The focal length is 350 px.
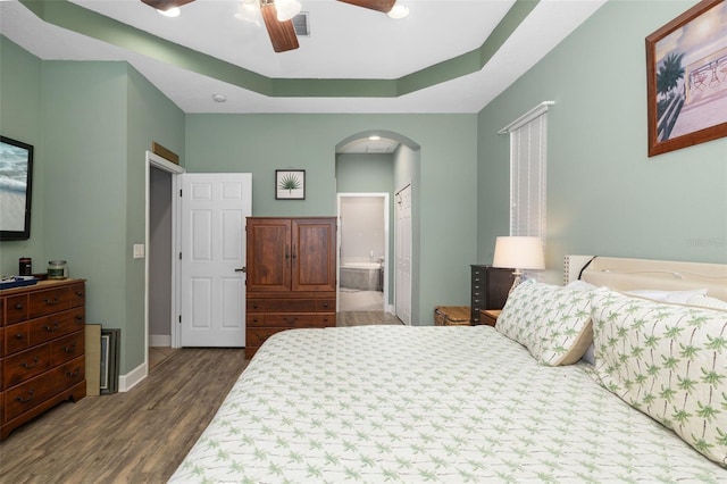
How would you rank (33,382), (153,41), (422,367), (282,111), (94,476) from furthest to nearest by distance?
(282,111) → (153,41) → (33,382) → (94,476) → (422,367)

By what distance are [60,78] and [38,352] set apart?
7.15 ft

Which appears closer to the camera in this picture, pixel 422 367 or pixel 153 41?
pixel 422 367

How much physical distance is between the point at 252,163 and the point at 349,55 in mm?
1718

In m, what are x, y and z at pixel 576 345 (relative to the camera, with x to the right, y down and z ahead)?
(0.94, 0.46, 1.54)

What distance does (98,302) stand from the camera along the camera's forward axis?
2.92 m

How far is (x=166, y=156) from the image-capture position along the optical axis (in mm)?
3615

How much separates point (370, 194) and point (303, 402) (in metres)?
5.28

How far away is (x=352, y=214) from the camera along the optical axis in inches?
362

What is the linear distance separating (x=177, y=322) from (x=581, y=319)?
13.4 feet

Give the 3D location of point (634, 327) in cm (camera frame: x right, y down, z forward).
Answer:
(93, 29, 120)

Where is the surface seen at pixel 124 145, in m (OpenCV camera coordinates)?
(-2.00, -0.80, 2.91)

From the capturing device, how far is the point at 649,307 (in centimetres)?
122

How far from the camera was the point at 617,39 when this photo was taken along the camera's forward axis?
206cm

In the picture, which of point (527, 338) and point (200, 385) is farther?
point (200, 385)

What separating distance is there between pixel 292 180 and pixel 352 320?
246 centimetres

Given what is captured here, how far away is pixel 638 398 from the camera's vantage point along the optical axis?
116 cm

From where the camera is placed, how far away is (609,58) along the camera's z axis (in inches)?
83.5

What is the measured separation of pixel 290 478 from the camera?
0.82 m

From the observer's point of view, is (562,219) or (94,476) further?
(562,219)

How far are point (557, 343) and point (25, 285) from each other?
317 cm

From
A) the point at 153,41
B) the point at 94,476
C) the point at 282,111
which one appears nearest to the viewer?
the point at 94,476

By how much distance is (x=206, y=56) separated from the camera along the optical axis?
10.6 feet
